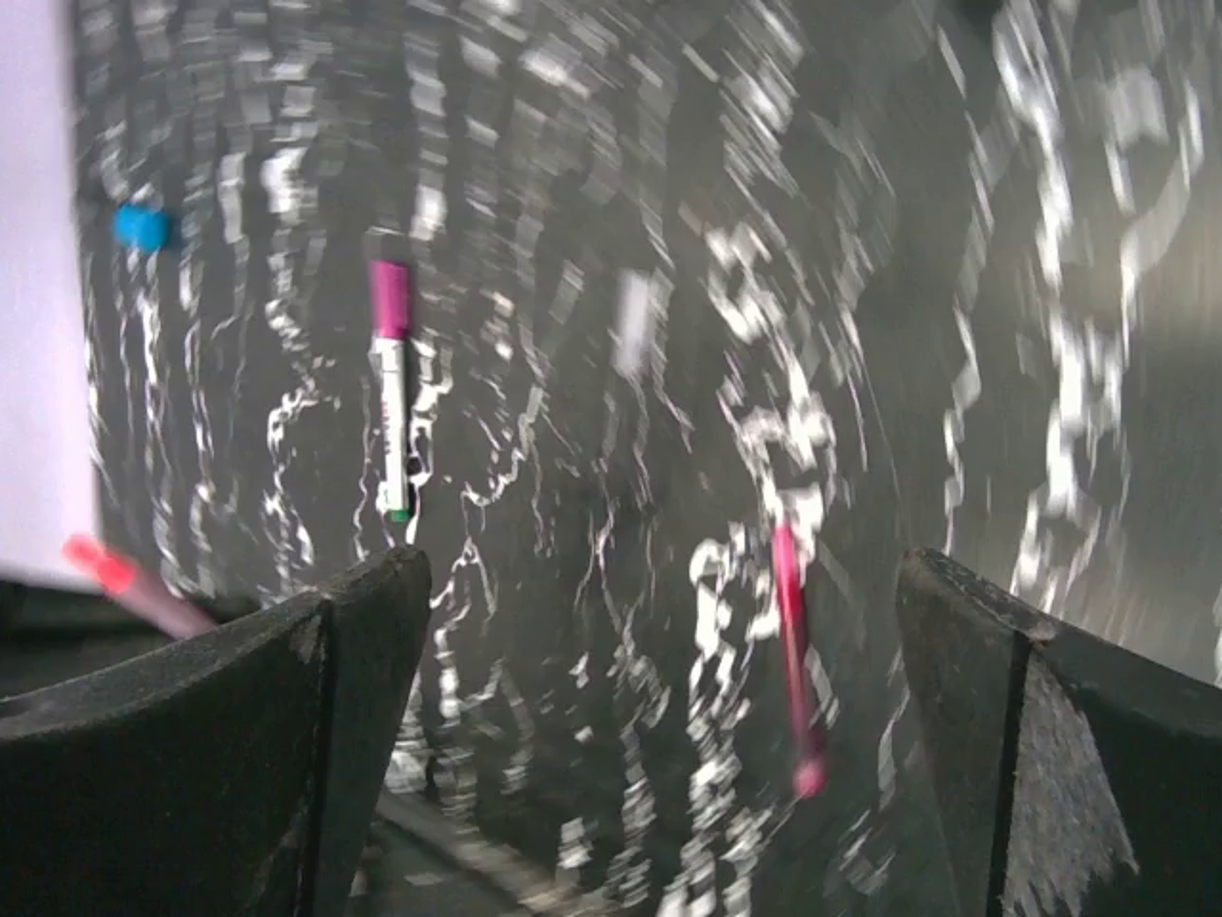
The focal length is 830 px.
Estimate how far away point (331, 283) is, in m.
0.490
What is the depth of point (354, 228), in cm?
47.4
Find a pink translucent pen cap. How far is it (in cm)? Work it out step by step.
Location: (388, 276)
Opposite edges: (389, 262), (389, 337)
Span in pixels = 337 - 262 = 75 px
Real span ≈ 4.1 cm
Depth = focal length × real span / span in pixels = 830 × 4.1 / 75 = 45.4 cm
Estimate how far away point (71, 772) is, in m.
0.064
